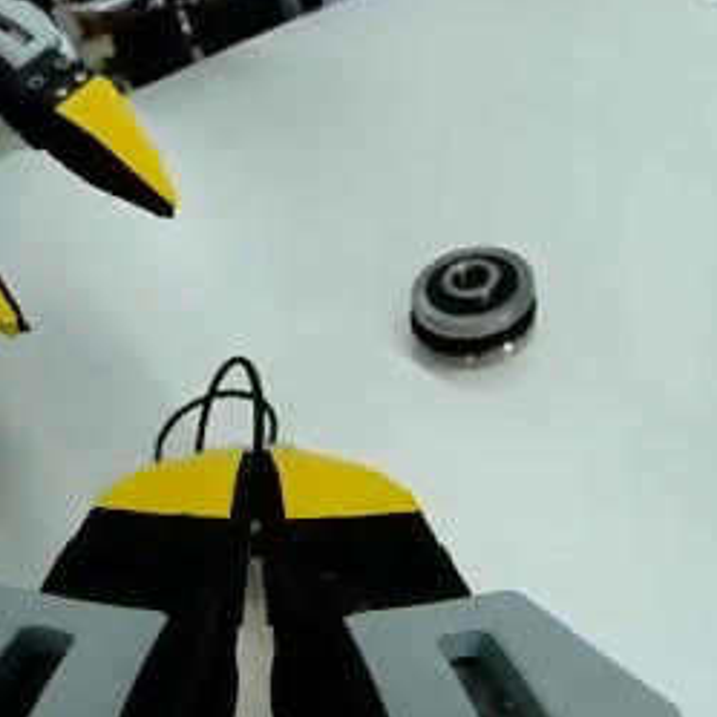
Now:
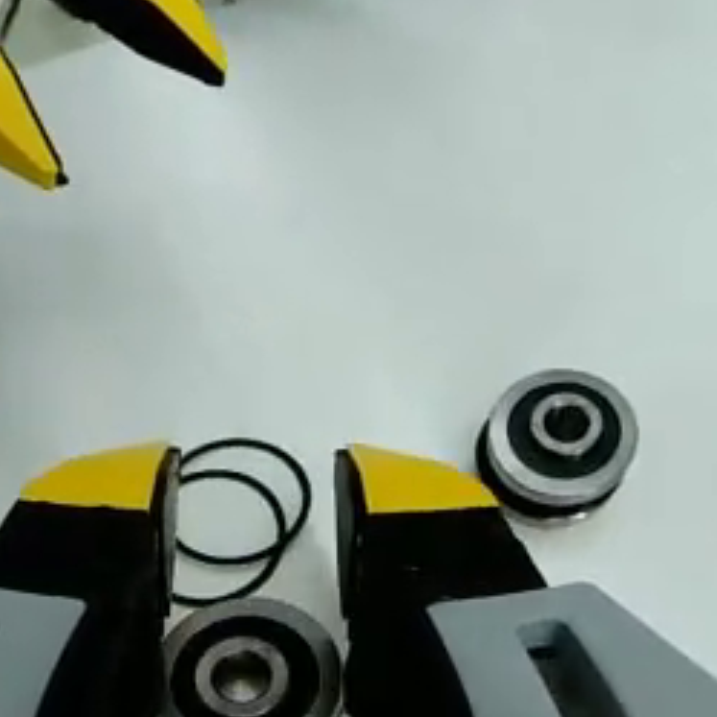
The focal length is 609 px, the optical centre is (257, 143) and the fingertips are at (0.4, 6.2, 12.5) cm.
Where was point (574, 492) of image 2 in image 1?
[487, 323]
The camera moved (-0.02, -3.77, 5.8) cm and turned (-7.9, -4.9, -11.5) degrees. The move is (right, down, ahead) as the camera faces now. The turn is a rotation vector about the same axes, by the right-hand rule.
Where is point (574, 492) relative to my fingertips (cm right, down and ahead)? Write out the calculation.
In image 1: (487, 323)
Lens distortion: too large to triangulate
Depth ≈ 11.3 cm
Right of the camera ≈ 7.6 cm
Down from the camera ≈ 8.3 cm
From the fingertips = (right, down, depth) - fingertips = (7.6, 8.3, 11.3) - (0.4, 6.2, 12.5) = (7.2, 2.1, -1.2) cm
If I closed now, would that point be between the fingertips? no
